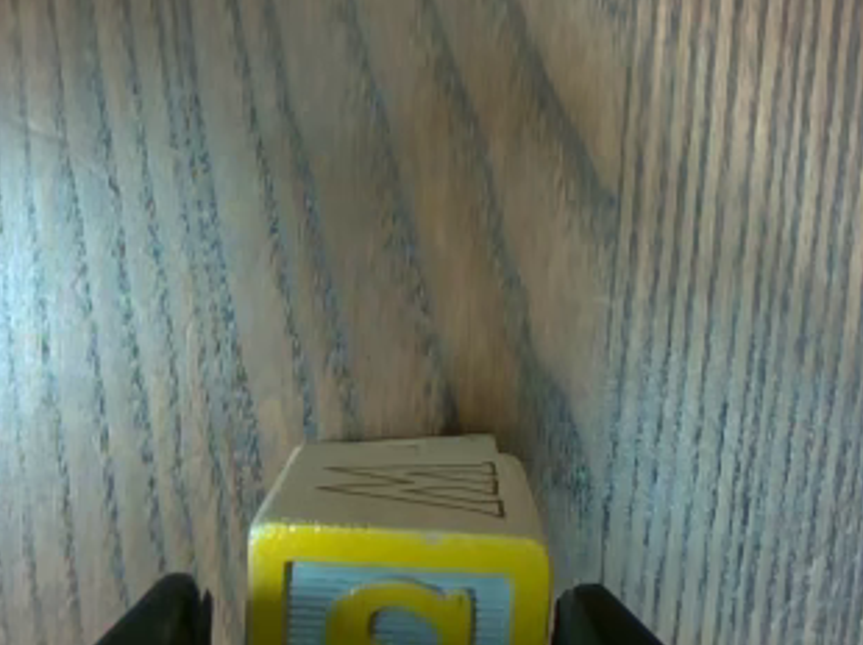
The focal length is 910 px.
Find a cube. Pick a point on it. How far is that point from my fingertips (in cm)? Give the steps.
Where the fingertips would meet: pixel (404, 627), depth ≈ 9.5 cm
Cube: pixel (399, 562), depth ≈ 8.4 cm
Forward = object depth - fingertip depth = 8.4 - 9.5 = -1.1 cm
Right of the fingertips ≈ 0.0 cm
Down from the fingertips ≈ -1.0 cm
Straight-line distance = √(forward² + right² + down²) = √((-1.1)² + 0.0² + (-1.0)²) = 1.5 cm
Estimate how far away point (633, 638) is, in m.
0.077
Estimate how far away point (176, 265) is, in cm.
14.7
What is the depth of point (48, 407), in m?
0.150
